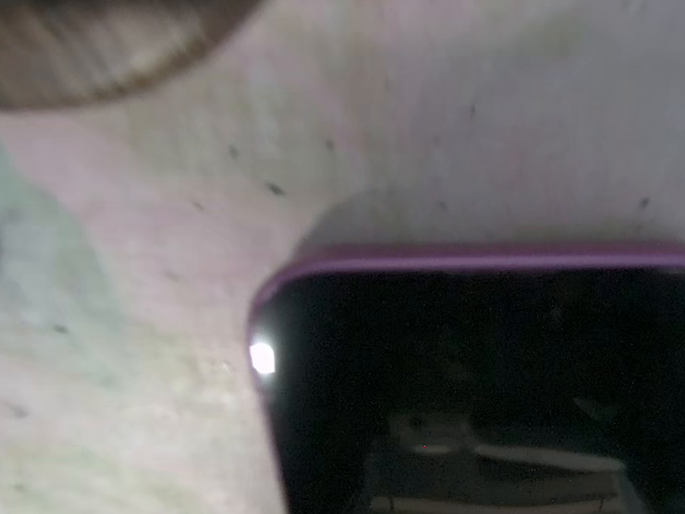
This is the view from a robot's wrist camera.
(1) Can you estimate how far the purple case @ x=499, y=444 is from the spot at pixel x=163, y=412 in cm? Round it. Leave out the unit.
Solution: 6
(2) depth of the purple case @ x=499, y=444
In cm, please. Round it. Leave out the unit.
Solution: 7
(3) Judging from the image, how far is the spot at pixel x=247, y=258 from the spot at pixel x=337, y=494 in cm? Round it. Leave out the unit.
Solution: 4
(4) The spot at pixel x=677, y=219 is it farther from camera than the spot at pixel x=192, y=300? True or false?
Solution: false
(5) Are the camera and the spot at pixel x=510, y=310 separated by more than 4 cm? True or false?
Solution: true
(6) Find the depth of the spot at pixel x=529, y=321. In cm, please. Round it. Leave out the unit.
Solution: 7
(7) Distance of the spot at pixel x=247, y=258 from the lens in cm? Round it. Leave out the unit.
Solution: 9
